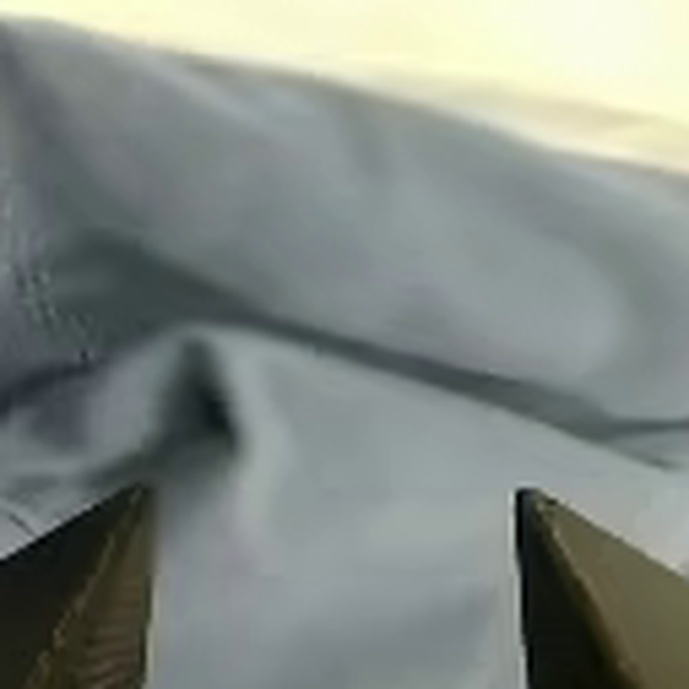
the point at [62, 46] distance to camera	0.19 metres
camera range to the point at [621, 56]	0.28 metres
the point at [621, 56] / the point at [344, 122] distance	0.08 metres
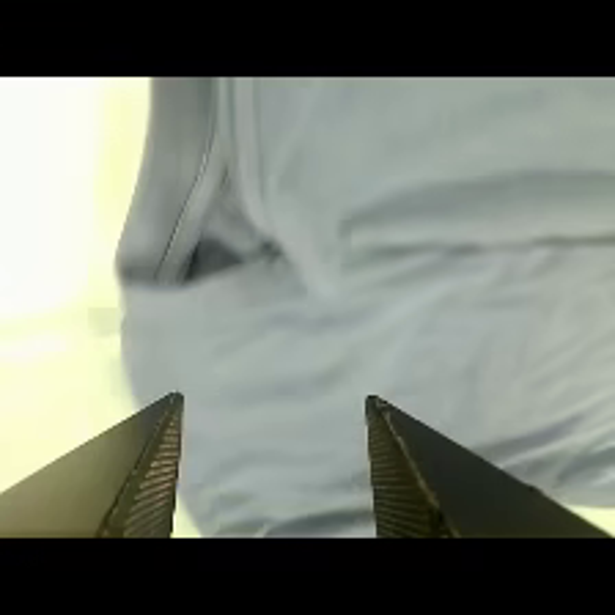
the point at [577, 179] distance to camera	0.28 metres
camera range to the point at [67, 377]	0.26 metres
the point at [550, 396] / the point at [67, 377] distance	0.25 metres
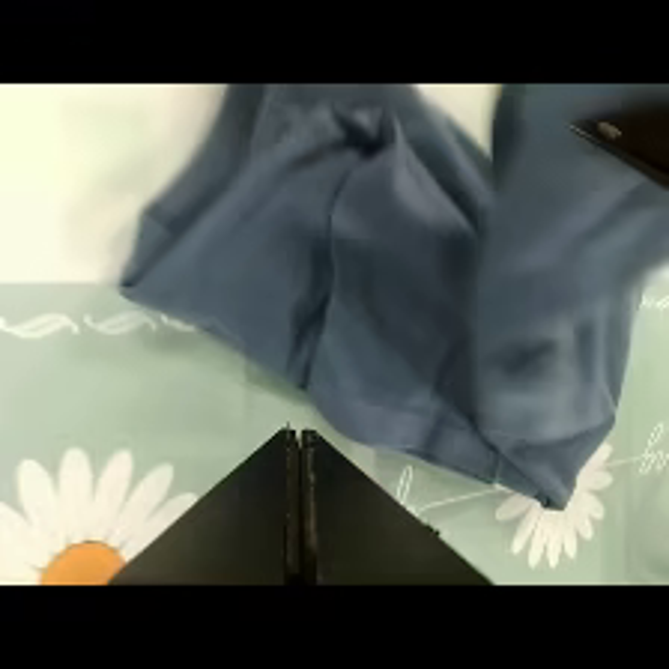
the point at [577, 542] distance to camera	0.49 metres
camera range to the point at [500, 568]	0.45 metres
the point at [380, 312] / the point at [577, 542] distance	0.23 metres
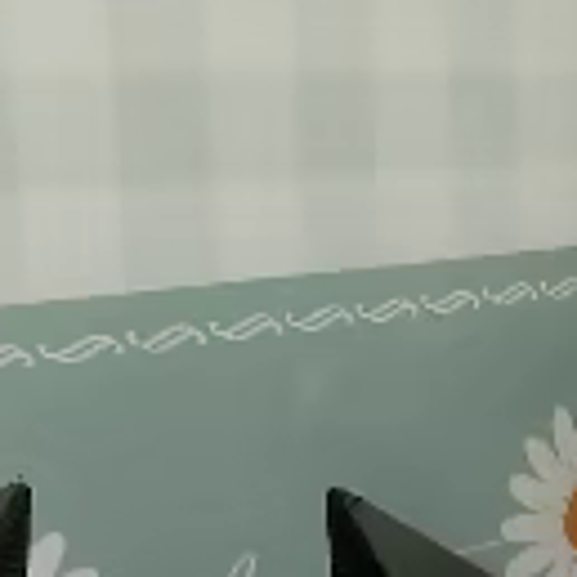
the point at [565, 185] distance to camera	0.51 metres
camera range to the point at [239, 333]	0.42 metres
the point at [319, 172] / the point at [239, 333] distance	0.07 metres
